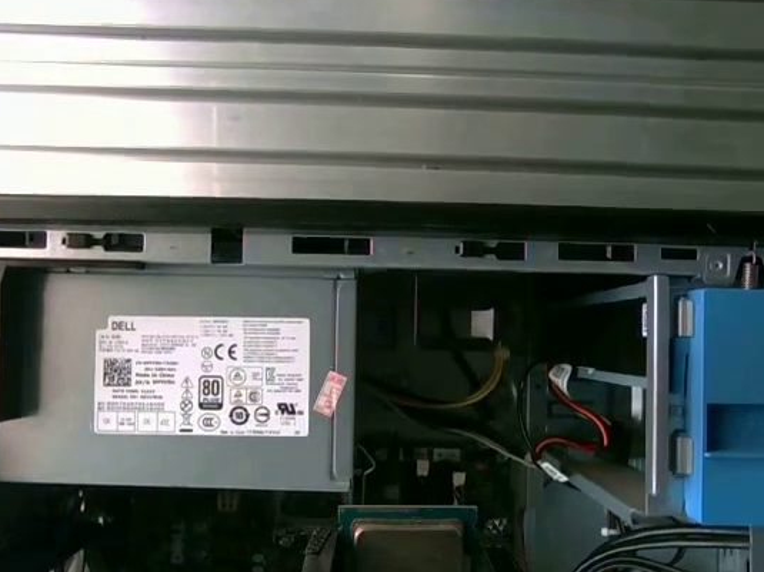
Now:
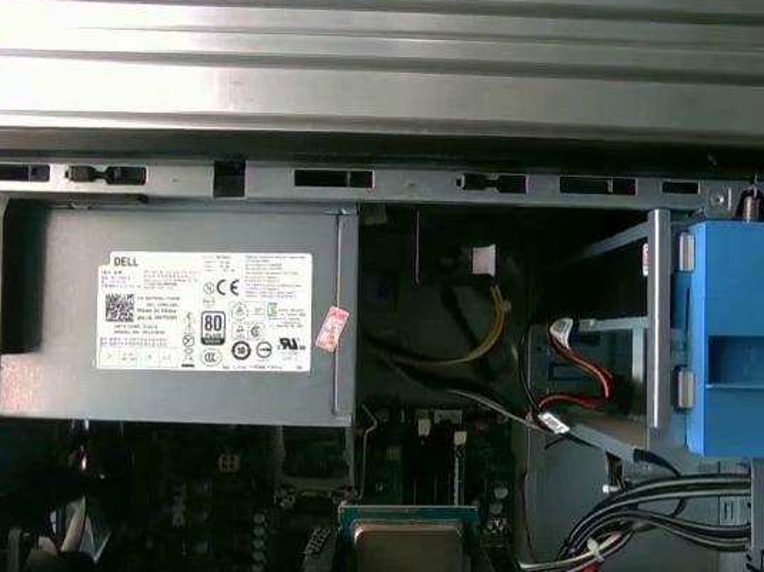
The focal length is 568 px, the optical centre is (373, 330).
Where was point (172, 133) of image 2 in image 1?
[169, 202]
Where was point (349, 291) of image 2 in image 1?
[347, 355]
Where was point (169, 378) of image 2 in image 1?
[167, 443]
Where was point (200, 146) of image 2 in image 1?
[198, 215]
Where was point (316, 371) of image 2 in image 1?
[314, 436]
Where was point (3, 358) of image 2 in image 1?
[0, 424]
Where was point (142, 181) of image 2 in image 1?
[139, 248]
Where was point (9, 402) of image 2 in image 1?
[6, 467]
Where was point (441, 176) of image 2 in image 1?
[440, 243]
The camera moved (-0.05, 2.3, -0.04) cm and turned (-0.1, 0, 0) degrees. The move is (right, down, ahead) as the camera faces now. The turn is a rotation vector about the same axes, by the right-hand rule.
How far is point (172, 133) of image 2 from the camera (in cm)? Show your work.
In image 1: (169, 202)
Lens distortion: small
Corrected for the turn = (169, 202) rotated by (0.1, 0, 0) degrees = (169, 201)
Disparity in y = 201 - 133 = 68 px
Pixels from centre = 201 - 330 = -129 px
Depth = (focal length × move down - pixels from centre × move ahead) / disparity = (568 × 2.3 - (-129) × (-0.04)) / 68 = (1306.4 - 5.16) / 68 = 1301.24 / 68 = 19.1 cm
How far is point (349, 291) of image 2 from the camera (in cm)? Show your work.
In image 1: (347, 355)
Lens distortion: small
Corrected for the turn = (347, 355) rotated by (0.1, 0, 0) degrees = (347, 354)
Disparity in y = 354 - 291 = 63 px
Pixels from centre = 354 - 330 = 24 px
Depth = (focal length × move down - pixels from centre × move ahead) / disparity = (568 × 2.3 - 24 × (-0.04)) / 63 = (1306.4 - (-0.96)) / 63 = 1307.36 / 63 = 20.8 cm
